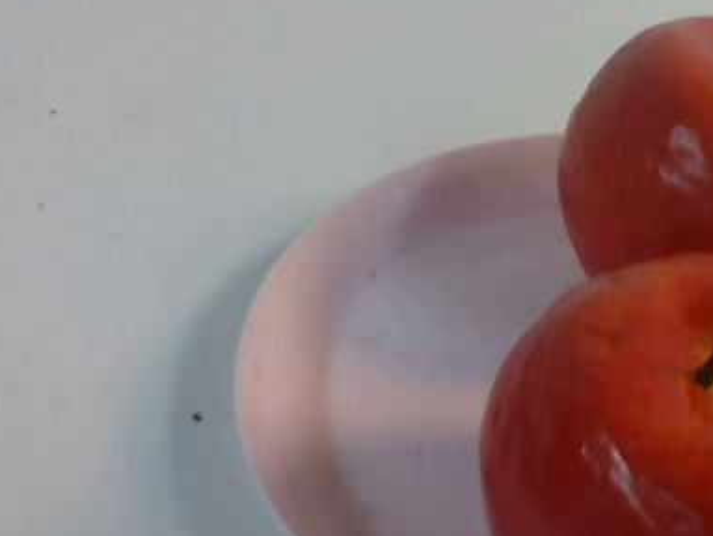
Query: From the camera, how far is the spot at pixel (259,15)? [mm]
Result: approx. 421 mm
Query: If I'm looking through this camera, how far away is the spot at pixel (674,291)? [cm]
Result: approx. 20.1 cm
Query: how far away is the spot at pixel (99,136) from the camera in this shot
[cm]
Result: approx. 36.5 cm
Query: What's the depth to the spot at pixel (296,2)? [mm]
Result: approx. 429 mm
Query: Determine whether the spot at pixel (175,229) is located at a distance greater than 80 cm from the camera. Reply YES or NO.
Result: NO
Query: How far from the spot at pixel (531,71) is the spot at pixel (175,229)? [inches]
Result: approx. 5.6 in
